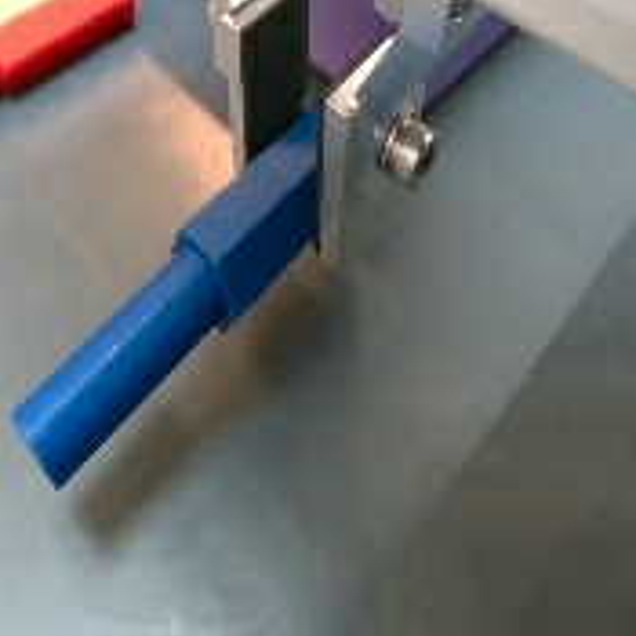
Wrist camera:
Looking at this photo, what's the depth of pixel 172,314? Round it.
13 centimeters

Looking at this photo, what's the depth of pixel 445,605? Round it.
10 centimeters

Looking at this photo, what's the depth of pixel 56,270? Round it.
16 centimeters

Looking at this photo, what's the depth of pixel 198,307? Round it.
13 centimeters

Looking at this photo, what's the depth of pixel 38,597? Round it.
12 centimeters

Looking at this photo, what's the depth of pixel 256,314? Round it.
16 centimeters

